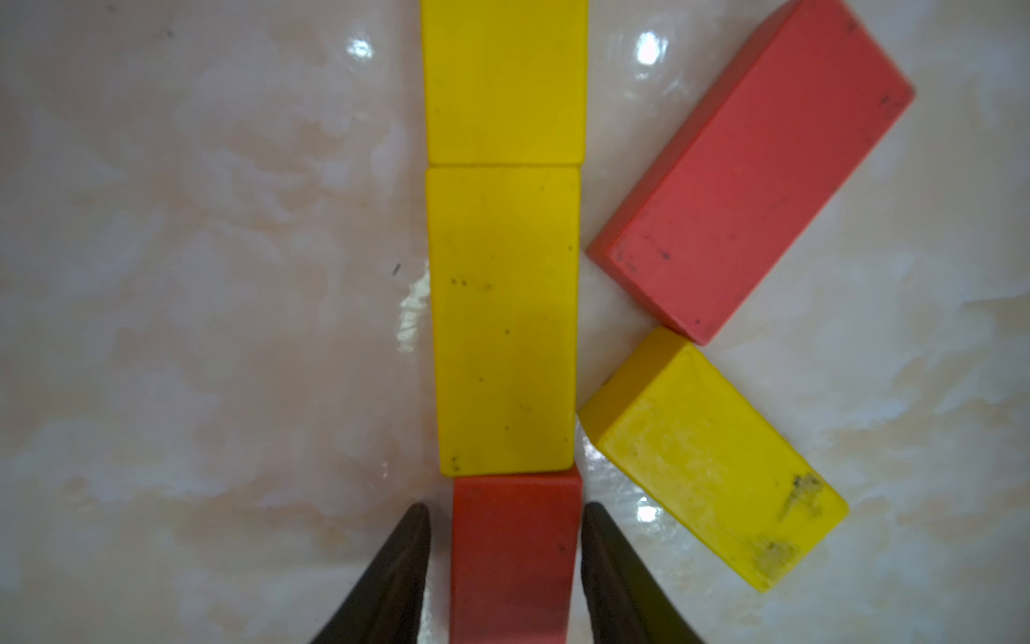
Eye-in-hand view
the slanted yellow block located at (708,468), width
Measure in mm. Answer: Maybe 30 mm.
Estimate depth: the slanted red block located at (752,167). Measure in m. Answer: Around 0.071 m.
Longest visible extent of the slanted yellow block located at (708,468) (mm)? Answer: Looks like 63 mm.
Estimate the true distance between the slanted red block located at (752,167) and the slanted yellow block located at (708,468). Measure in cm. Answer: 6.2 cm
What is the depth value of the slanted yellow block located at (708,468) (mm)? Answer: 84 mm from the camera.
